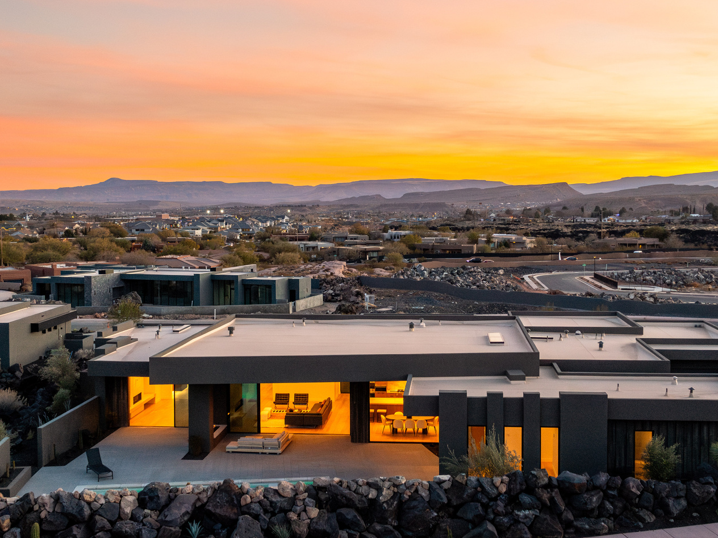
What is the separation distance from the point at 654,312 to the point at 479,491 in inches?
1217

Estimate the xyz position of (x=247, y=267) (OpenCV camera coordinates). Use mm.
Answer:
(-8689, -177, 51850)

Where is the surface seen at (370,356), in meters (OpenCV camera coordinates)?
(0.29, 2.09, 15.97)

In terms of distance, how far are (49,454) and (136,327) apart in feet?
27.1

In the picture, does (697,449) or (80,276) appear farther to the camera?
(80,276)

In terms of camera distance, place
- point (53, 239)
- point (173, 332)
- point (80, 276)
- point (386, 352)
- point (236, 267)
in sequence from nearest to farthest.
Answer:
point (386, 352) → point (173, 332) → point (80, 276) → point (236, 267) → point (53, 239)

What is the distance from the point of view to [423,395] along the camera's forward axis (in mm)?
14372

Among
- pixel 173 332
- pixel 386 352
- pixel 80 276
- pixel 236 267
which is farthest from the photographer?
pixel 236 267

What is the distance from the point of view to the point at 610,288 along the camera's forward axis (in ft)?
178

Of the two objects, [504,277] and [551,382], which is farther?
[504,277]

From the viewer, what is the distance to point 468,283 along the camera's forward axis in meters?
56.4

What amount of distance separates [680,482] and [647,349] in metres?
6.00

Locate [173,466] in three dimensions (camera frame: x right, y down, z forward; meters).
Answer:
(-4.12, 4.39, 15.07)

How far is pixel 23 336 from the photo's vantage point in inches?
998

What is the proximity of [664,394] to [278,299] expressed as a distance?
2866cm

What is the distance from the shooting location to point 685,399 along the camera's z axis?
13.8 metres

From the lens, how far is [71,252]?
72236 mm

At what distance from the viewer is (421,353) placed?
16.4 m

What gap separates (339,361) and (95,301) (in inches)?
1173

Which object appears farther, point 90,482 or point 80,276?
point 80,276

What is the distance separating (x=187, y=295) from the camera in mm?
41990

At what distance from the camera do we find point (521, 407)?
1386cm

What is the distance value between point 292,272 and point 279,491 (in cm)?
5027
